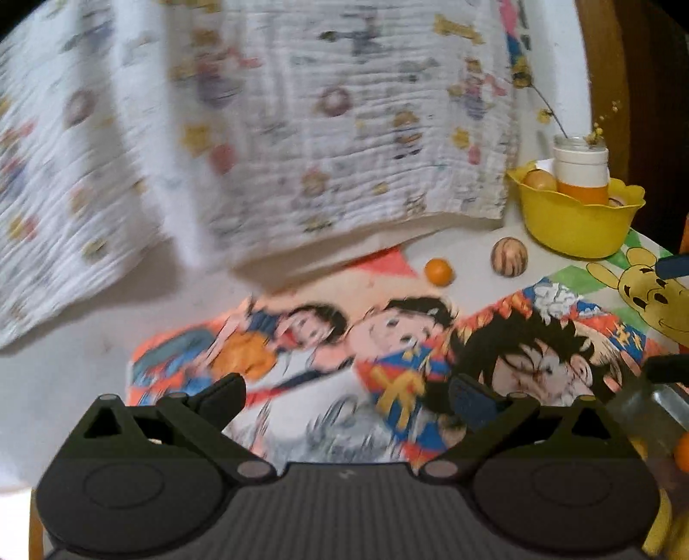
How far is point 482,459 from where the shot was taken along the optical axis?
2.35 inches

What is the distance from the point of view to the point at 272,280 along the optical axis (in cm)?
37.1

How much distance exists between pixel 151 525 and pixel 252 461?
0.03 metres

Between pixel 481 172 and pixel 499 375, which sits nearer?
pixel 499 375

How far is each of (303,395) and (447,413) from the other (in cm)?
12.1

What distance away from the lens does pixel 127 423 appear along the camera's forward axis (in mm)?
65

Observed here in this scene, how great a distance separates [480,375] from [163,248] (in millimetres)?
347

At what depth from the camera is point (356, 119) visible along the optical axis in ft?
0.99

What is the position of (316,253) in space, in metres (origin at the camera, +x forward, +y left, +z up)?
(0.363, 0.036, 0.052)

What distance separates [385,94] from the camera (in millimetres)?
296

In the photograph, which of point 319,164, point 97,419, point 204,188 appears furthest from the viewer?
point 319,164

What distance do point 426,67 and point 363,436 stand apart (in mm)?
383

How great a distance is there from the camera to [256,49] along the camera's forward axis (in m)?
0.23

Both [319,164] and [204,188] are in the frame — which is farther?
[319,164]

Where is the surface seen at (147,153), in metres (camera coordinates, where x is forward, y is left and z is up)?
(0.216, 0.173, 0.126)

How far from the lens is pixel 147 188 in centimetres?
26.5

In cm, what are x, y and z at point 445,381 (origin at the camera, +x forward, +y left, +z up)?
(25.5, -8.3, -7.0)

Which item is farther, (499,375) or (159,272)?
(159,272)

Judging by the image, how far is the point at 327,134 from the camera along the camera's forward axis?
0.974 ft

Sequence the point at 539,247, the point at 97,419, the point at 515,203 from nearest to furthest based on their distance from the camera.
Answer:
the point at 97,419 → the point at 539,247 → the point at 515,203

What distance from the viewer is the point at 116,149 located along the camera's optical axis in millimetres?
226

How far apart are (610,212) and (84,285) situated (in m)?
0.61

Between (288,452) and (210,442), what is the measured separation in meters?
0.17
